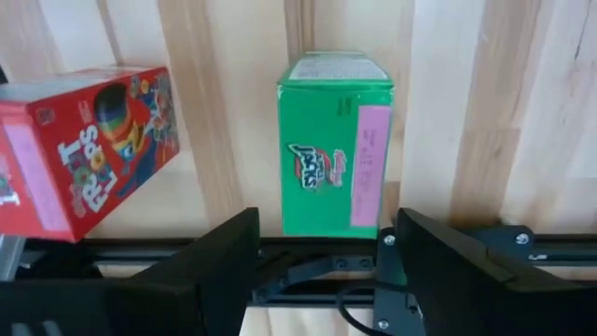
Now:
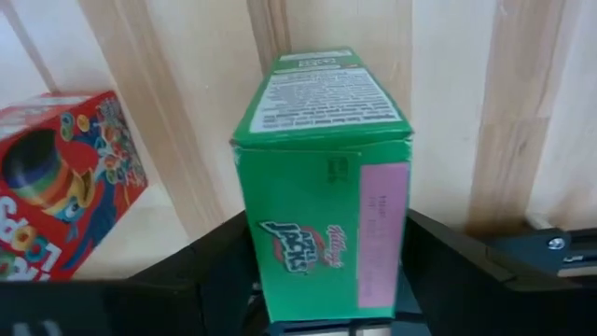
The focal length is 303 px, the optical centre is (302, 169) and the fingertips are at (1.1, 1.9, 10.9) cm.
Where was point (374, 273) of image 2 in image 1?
[363, 195]
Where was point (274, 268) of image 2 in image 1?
[293, 184]
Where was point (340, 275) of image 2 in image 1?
[339, 194]
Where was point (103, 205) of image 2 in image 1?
[147, 155]
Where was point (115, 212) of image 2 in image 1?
[154, 164]
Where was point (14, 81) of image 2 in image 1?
[91, 52]
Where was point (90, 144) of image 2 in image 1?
[147, 104]
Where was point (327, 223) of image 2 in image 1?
[334, 148]
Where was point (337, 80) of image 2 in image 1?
[349, 62]
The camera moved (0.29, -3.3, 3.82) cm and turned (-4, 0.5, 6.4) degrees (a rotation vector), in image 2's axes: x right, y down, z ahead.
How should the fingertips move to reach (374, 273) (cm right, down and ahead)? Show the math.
Match in image 1: (363, 195)
Lens distortion: small
Without the rotation = (363, 195) rotated by (4, -0.5, -6.4) degrees = (361, 167)
Disparity in y = 167 − 273 = -106 px
Pixels from centre = 167 − 169 = -2 px
Depth = (focal length × move down − pixels from centre × move ahead) ÷ disparity = (303 × (-3.3) − (-2) × 3.82) ÷ (-106) = (-999.9 − (-7.64)) ÷ (-106) = -992.26 ÷ (-106) = 9.4 cm
Right of the camera = (x − centre x) × depth ÷ focal length = (374 − 302) × 9.4 ÷ 303 = 2.2 cm
Down from the camera = (y − centre y) × depth ÷ focal length = (273 − 169) × 9.4 ÷ 303 = 3.2 cm
From the fingertips = (right, down, depth) − fingertips = (2.2, 3.2, 9.4) − (1.1, 1.9, 10.9) = (1.1, 1.3, -1.5) cm
Between the fingers? yes
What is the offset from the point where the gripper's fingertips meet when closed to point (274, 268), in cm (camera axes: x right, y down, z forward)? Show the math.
Match in image 1: (293, 184)
Lens distortion: small
Without the rotation = (293, 184) rotated by (4, -0.5, -6.4) degrees = (291, 164)
Disparity in y = 164 − 268 = -104 px
Pixels from centre = 164 − 169 = -5 px
Depth = (focal length × move down − pixels from centre × move ahead) ÷ disparity = (303 × (-3.3) − (-5) × 3.82) ÷ (-104) = (-999.9 − (-19.1)) ÷ (-104) = -980.8 ÷ (-104) = 9.4 cm
Right of the camera = (x − centre x) × depth ÷ focal length = (274 − 302) × 9.4 ÷ 303 = -0.9 cm
Down from the camera = (y − centre y) × depth ÷ focal length = (268 − 169) × 9.4 ÷ 303 = 3.1 cm
From the fingertips = (right, down, depth) − fingertips = (-0.9, 3.1, 9.4) − (1.1, 1.9, 10.9) = (-2.0, 1.2, -1.5) cm
Between the fingers? yes
